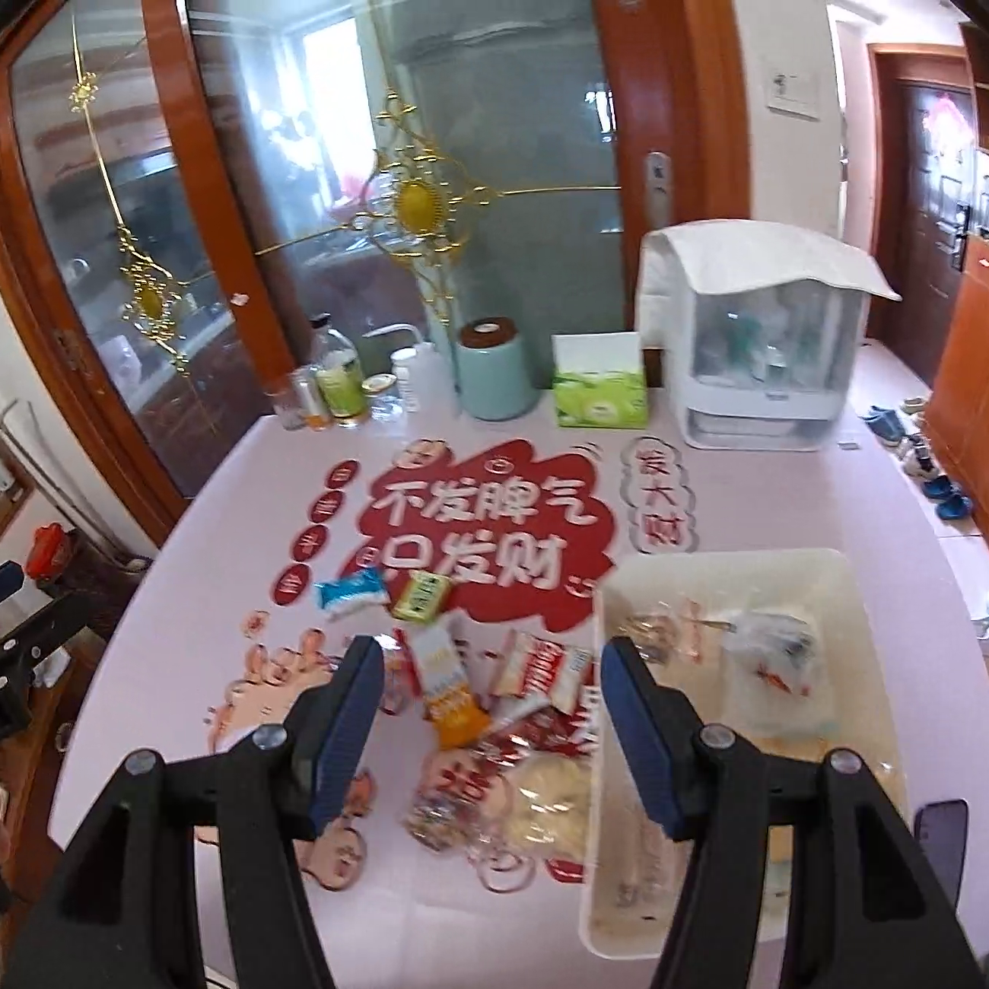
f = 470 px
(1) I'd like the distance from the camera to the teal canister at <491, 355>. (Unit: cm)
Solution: 61.8 centimeters.
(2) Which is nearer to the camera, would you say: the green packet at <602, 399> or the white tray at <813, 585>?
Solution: The white tray.
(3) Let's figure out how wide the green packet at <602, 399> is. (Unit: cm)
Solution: 7.8 centimeters.
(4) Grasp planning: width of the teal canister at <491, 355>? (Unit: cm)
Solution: 10.5 centimeters.
